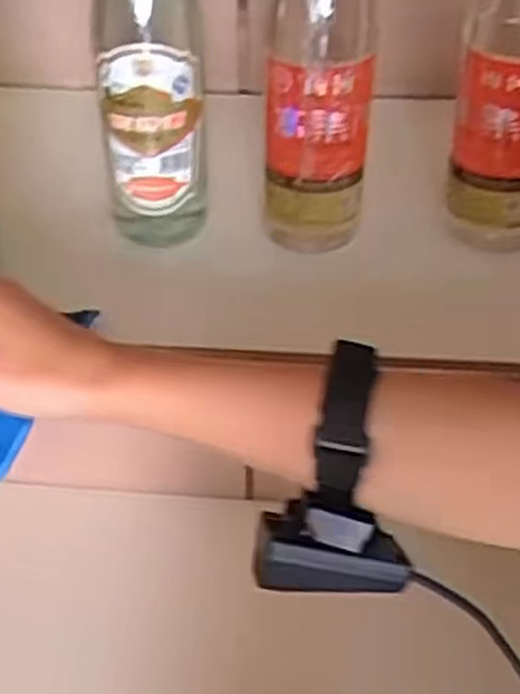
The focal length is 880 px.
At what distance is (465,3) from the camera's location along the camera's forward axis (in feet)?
2.586

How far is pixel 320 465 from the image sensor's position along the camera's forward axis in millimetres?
405

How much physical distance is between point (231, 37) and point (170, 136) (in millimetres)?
230

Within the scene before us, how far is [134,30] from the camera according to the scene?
1.689 ft

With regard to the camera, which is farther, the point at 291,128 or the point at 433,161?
the point at 433,161

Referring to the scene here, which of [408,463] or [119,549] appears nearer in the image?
[408,463]

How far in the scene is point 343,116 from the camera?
52.7cm

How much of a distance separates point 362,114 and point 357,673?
1.822ft

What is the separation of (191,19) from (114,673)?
0.609 m

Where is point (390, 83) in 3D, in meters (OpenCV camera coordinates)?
(0.119, -0.242, 0.806)

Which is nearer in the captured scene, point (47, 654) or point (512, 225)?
point (512, 225)

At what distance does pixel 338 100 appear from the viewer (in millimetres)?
518

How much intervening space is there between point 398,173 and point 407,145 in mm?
26

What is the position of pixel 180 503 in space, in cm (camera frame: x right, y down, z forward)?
(-7.6, 14.7, 83.8)

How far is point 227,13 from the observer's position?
0.703 metres

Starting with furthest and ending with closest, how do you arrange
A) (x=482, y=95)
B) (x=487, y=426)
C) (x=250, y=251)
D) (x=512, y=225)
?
(x=250, y=251) → (x=512, y=225) → (x=482, y=95) → (x=487, y=426)

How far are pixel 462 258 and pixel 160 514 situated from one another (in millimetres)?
372

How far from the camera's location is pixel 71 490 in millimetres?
823

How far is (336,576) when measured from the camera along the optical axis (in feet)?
1.372

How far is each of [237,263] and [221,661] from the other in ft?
1.316

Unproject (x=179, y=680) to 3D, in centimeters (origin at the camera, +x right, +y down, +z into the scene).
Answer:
(-7.8, 31.6, 85.4)

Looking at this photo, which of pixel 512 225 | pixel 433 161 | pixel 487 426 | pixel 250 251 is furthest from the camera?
pixel 250 251

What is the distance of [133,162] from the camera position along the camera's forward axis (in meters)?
0.546
